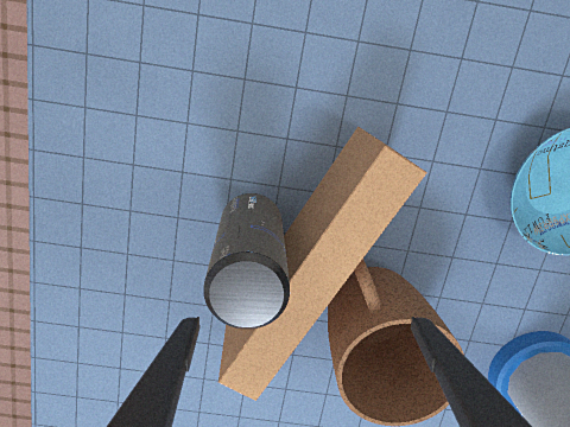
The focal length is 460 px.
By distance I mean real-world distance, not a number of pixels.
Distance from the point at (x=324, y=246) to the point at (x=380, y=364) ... 16.4 cm
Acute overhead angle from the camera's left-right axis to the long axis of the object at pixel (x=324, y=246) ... 58 deg
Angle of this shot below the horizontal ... 71 deg
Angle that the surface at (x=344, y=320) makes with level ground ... 89 deg
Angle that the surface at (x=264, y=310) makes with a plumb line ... 90 deg
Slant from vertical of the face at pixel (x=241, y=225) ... 0 deg
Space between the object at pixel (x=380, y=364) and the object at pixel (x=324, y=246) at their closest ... 0.4 cm
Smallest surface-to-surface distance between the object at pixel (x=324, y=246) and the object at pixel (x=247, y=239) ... 0.5 cm
